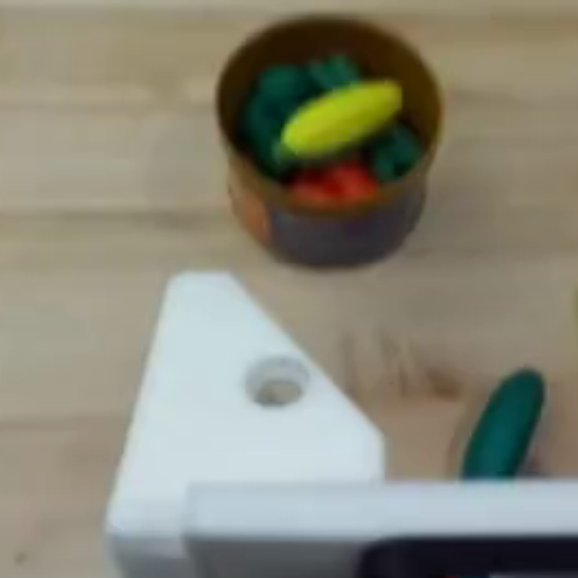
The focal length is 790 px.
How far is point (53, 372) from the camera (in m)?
0.502
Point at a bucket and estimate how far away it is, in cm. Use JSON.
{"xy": [324, 235], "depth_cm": 49.0}
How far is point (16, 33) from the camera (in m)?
0.671
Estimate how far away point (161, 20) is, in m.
0.696
